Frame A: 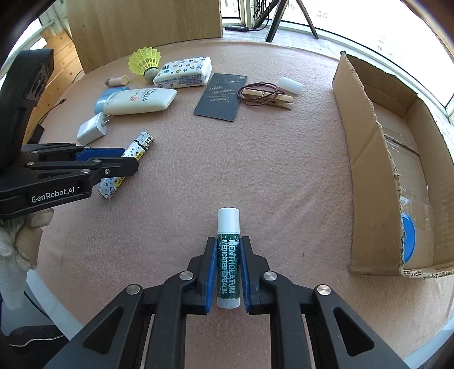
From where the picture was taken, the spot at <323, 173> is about 144mm away.
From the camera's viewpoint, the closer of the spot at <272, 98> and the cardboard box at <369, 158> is the cardboard box at <369, 158>.
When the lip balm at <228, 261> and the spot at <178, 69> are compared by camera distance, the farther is the spot at <178, 69>.
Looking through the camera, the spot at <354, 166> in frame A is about 131mm away.
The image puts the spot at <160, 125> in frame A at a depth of 183mm.
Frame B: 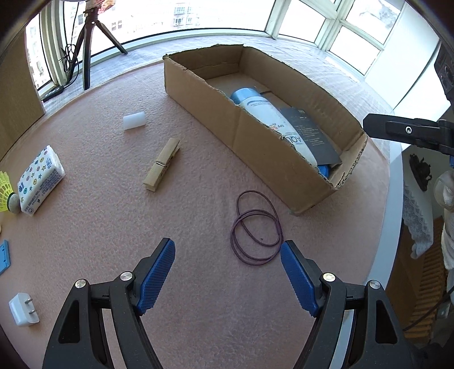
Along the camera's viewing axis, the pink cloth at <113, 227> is 132mm out.
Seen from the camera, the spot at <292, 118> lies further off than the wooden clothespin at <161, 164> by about 48mm.
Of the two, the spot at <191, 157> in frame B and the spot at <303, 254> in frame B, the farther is the spot at <191, 157> in frame B.
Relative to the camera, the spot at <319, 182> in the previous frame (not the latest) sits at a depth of 141mm.
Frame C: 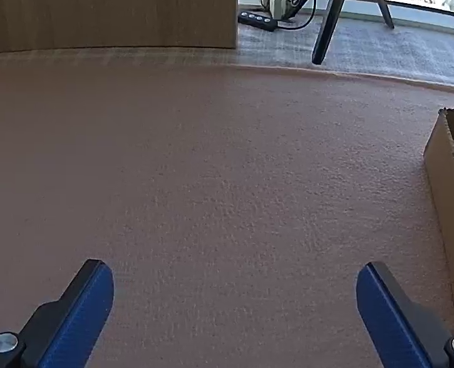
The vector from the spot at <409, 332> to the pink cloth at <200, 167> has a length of 303mm.
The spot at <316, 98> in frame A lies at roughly 180mm from the camera.
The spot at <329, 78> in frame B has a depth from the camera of 449mm.
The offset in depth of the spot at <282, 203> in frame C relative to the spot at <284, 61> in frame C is -149mm.
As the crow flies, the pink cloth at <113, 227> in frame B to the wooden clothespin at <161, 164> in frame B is 75mm.
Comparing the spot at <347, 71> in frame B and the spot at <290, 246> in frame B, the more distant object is the spot at <347, 71> in frame B.
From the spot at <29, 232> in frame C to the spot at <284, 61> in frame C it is 369mm.
